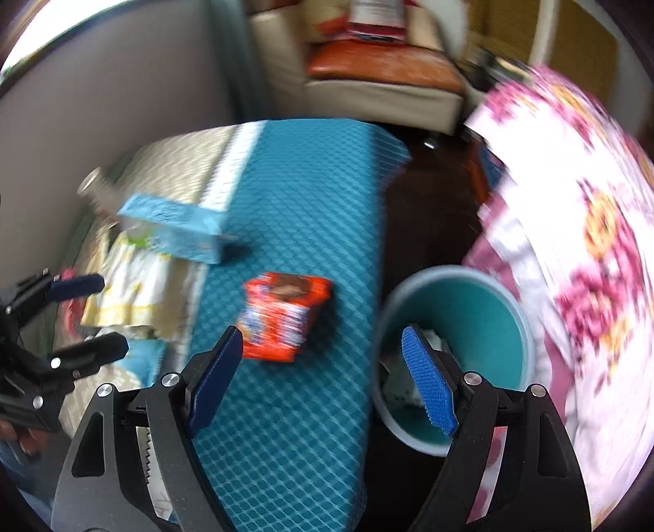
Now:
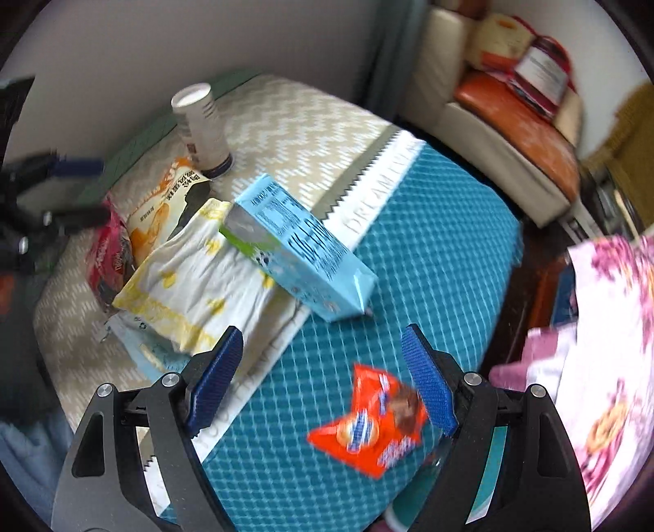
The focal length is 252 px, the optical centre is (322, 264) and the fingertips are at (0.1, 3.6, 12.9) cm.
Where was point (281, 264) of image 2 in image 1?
[164, 237]
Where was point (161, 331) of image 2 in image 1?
[112, 324]
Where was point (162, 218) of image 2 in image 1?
[99, 260]
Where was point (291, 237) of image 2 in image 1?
[155, 215]
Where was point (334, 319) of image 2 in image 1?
[218, 259]
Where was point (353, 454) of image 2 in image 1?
[261, 347]
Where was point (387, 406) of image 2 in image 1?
[271, 294]
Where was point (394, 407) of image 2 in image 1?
[278, 293]
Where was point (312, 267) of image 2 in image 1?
[175, 223]
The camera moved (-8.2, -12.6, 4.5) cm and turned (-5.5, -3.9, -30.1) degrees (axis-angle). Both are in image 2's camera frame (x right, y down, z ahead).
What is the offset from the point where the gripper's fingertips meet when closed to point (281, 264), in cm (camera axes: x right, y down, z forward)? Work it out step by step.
Same point in image 1: (164, 237)
Lens distortion: too large to triangulate
Depth by eye ≈ 18.0 cm
Right of the camera = (x - centre x) * depth / focal length = (281 - 322) * 18.0 / 252 = -2.9 cm
Down from the camera = (y - centre y) * depth / focal length = (264 - 264) * 18.0 / 252 = 0.0 cm
Offset = (right, down, depth) - fingertips = (-2.9, 0.0, 18.0) - (0.1, 3.6, 12.9) = (-3.0, -3.6, 5.1) cm
Is that point where the fingertips would close? no
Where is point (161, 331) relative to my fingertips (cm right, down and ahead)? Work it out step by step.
Same point in image 1: (112, 324)
Lens distortion: too large to triangulate
Depth by eye ≈ 16.8 cm
Right of the camera ≈ -13.1 cm
Down from the camera ≈ 5.4 cm
Offset = (right, down, depth) - fingertips = (-13.1, 5.4, 16.8) - (0.1, 3.6, 12.9) = (-13.2, 1.8, 3.9) cm
Is that point where the fingertips would close? no
